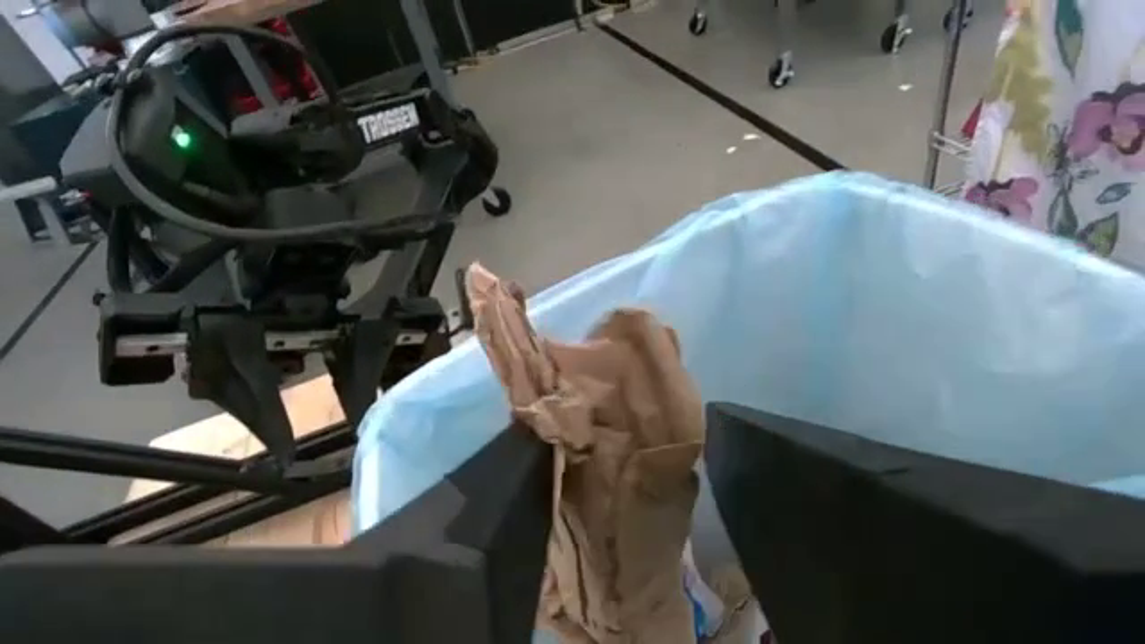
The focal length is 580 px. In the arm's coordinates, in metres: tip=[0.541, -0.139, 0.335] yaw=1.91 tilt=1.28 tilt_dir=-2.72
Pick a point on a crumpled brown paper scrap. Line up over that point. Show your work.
Crumpled brown paper scrap: at (609, 432)
Spot straight below the gripper: (630, 424)
Offset right in the image: about -0.002 m
Offset up in the image: about -0.009 m
Image right, in the arm's axes = (cos(yaw), sin(yaw)) = (cos(1.91), sin(1.91)) = (-0.333, 0.943)
Image up, in the arm's axes = (-sin(yaw), cos(yaw)) = (-0.943, -0.333)
Move = offset right * image right + offset up * image up = -0.002 * (-0.333, 0.943) + (-0.009) * (-0.943, -0.333) = (0.009, 0.001) m
Goal = tip + move = (0.541, -0.139) + (0.009, 0.001) = (0.550, -0.138) m
Length of the move = sqrt(0.009^2 + 0.001^2) = 0.009 m
Lined up to begin with (within 0.02 m)? 0.009 < 0.02, so yes
